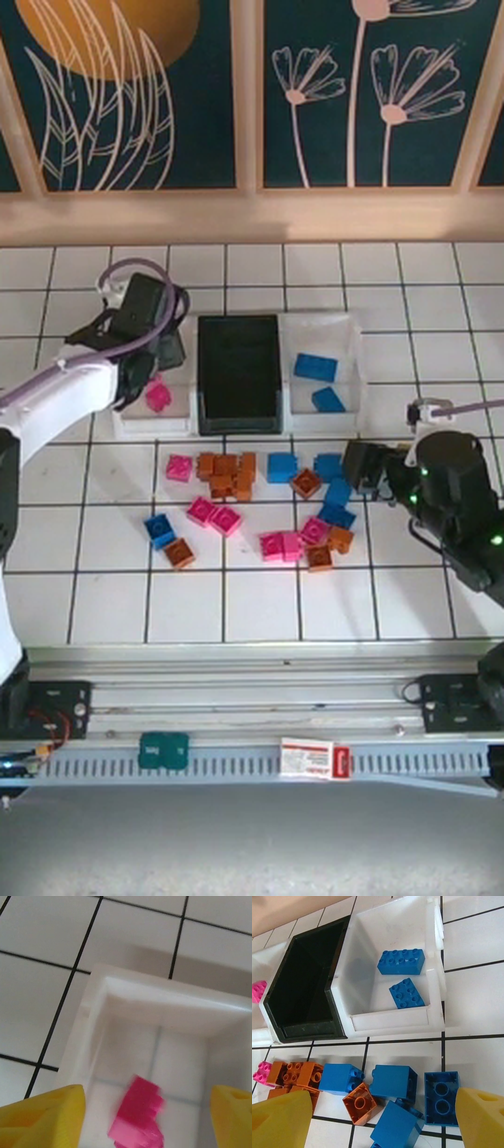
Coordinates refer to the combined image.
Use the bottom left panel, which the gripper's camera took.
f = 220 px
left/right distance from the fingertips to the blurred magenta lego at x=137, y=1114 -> left 6 millimetres
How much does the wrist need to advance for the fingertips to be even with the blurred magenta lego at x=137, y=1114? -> 46 millimetres
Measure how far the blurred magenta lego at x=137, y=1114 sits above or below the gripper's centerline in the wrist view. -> down 68 millimetres
